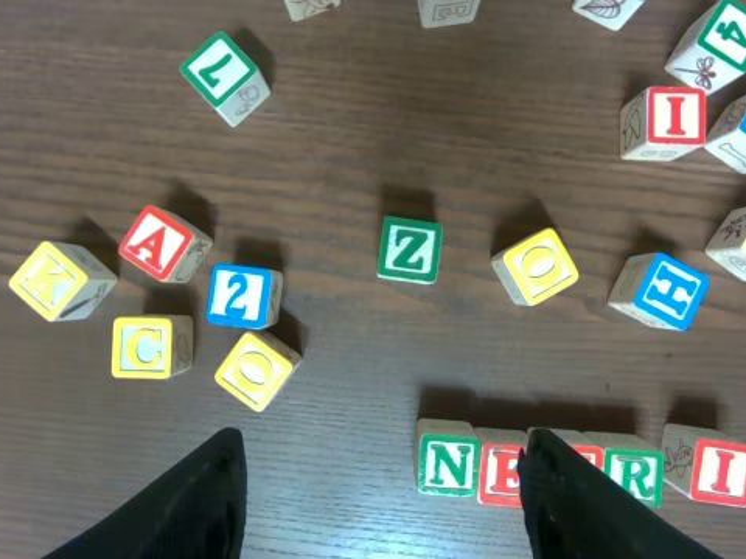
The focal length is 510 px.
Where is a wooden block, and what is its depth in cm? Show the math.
Location: (709, 460)
Opposite edges: (702, 500), (713, 431)
Apparent size = √((713 − 702)² + (500 − 431)²) = 70 px
Actual size ≈ 3.4 cm
Depth = focal length × actual size ÷ apparent size = 510 × 3.4 ÷ 70 = 24.8 cm
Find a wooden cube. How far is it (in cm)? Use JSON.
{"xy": [664, 117], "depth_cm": 25.2}
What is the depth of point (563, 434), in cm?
27.2
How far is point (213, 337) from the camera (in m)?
0.280
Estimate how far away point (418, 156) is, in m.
0.282
